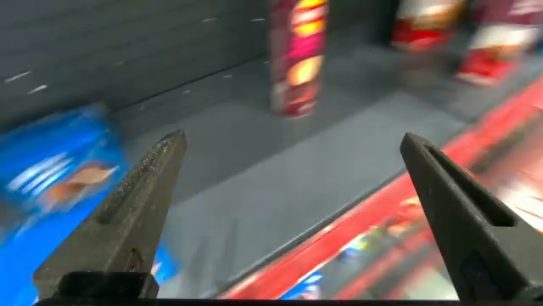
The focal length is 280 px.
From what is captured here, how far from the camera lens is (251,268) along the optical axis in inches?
11.09

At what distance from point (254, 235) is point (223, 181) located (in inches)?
3.35

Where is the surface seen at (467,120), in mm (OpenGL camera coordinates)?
(299, 56, -419)

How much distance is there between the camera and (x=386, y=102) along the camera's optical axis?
44.7cm

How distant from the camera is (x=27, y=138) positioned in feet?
0.986

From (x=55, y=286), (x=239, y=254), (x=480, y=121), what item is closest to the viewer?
(x=55, y=286)

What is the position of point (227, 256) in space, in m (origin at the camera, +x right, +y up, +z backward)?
(-0.045, -0.104, -0.291)

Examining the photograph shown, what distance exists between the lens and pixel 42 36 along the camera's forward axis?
0.993 feet

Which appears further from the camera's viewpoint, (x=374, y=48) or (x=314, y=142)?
(x=374, y=48)

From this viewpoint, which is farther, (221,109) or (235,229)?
(221,109)

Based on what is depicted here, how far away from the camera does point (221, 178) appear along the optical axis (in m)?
0.358

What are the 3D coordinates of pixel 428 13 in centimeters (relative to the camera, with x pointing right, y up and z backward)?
(29.3, 26.8, -51.3)

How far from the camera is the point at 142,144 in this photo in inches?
16.17

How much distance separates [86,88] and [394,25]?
589 millimetres

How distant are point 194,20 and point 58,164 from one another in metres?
0.246

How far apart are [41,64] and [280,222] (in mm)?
329

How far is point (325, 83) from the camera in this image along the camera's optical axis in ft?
1.586

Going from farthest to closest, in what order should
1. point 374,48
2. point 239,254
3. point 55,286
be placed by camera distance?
1. point 374,48
2. point 239,254
3. point 55,286

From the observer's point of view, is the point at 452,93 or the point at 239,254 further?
the point at 452,93

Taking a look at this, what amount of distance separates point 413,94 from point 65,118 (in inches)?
19.66

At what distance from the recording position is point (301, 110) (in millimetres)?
424

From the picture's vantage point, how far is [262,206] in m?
0.329

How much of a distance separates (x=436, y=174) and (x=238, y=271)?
0.758 feet
